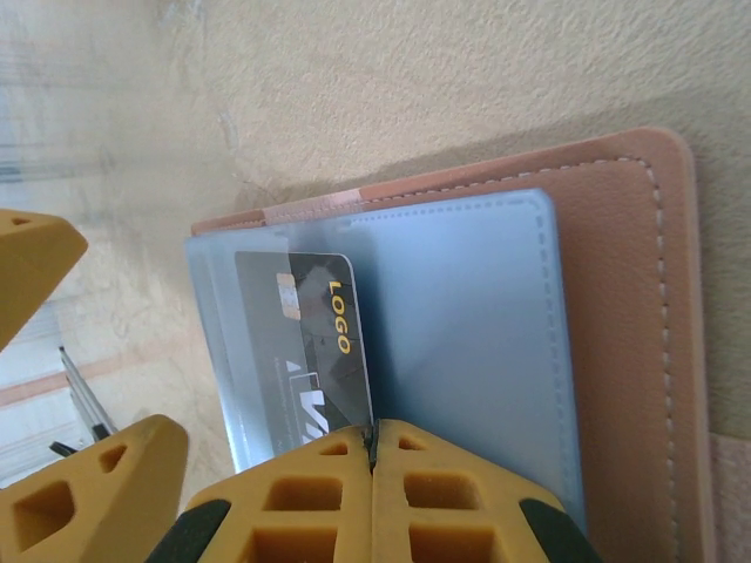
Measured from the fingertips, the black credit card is 0.04 m away.
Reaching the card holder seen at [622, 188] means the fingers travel 0.03 m to the right, 0.06 m up and 0.01 m back.
